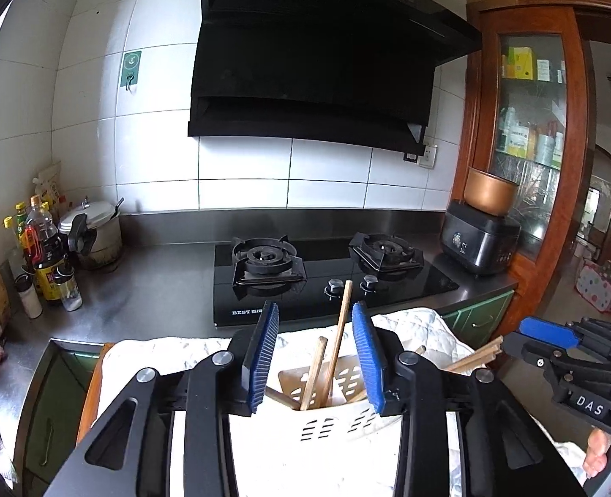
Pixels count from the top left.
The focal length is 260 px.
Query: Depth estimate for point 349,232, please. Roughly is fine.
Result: About 42 in.
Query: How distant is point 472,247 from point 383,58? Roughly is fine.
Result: It's about 30 in.
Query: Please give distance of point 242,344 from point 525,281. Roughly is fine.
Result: Just about 47 in.
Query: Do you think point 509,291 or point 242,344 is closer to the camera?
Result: Point 242,344.
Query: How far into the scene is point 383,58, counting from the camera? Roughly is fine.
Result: I'd estimate 29 in.
